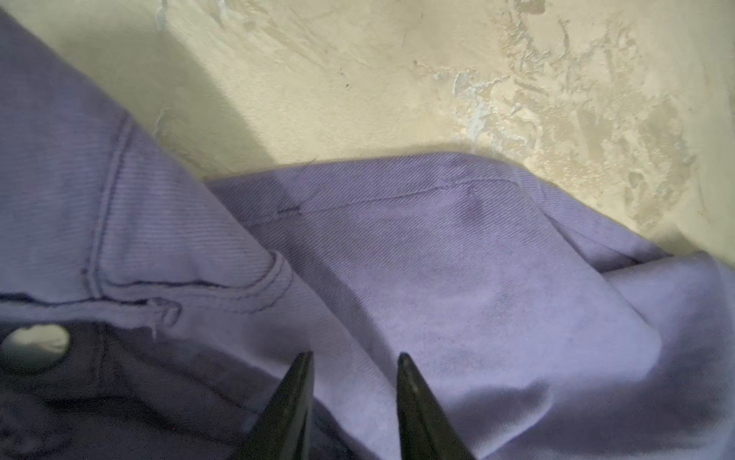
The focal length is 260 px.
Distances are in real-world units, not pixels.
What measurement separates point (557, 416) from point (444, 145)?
17.9cm

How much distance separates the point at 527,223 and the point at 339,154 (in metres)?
0.117

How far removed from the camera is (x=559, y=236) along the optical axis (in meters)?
0.160

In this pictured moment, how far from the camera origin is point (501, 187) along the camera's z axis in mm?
150

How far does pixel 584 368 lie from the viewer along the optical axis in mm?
170

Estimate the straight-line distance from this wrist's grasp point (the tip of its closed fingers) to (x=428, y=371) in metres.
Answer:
0.068

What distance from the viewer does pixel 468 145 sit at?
6.04 inches

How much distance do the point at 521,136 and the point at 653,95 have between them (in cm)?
12.1

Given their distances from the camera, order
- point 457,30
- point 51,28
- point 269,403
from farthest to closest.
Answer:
point 457,30, point 51,28, point 269,403

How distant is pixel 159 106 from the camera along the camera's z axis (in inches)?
4.55

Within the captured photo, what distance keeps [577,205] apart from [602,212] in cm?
2.6

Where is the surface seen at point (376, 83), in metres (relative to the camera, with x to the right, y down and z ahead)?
(0.011, -0.070, 0.138)

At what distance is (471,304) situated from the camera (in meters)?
0.146

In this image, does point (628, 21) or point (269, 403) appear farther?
point (628, 21)

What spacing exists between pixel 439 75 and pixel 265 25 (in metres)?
0.094

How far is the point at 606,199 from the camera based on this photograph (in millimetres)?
183

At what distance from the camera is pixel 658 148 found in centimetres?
19.2

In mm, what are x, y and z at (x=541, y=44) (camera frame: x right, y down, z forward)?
(118, -106, 162)

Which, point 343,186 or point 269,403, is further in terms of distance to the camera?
point 343,186

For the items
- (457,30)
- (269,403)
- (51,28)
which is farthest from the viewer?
(457,30)

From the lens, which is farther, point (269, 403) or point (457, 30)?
point (457, 30)

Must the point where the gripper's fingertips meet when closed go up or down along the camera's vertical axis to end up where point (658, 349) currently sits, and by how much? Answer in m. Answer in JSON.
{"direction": "down", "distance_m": 0.032}

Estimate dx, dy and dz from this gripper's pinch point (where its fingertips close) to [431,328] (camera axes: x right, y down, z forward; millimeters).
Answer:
(41, 4, 47)

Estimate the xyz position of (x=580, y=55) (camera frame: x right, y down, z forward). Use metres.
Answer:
(0.149, -0.104, 0.170)

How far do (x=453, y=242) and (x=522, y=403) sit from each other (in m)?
0.103

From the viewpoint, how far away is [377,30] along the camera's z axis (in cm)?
13.7

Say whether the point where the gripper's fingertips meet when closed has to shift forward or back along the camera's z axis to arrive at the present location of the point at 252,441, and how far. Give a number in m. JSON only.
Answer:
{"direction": "back", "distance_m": 0.032}
